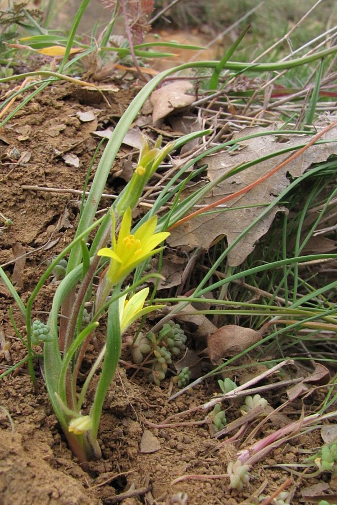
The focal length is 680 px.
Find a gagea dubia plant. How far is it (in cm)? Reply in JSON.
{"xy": [101, 302], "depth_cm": 19.9}
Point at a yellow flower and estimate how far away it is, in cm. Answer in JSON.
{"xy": [131, 247], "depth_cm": 18.6}
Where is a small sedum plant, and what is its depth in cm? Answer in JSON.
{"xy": [162, 352], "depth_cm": 23.8}
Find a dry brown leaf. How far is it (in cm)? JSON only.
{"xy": [231, 341], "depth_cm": 24.5}
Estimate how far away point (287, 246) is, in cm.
28.4
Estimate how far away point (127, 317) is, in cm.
20.7
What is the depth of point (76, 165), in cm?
27.5
